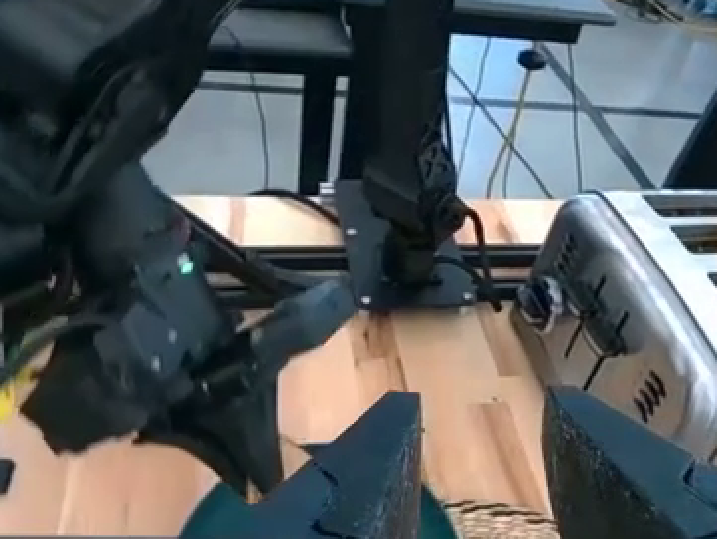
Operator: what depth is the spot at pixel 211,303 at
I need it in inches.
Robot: approx. 13.7 in
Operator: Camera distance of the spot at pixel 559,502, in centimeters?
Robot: approx. 9.1 cm
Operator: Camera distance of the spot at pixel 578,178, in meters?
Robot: approx. 2.578 m
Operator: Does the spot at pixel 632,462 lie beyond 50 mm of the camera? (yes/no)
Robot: yes
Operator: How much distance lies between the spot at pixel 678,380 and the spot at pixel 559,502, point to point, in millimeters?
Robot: approx. 379 mm
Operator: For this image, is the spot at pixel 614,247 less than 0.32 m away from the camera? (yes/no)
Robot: no
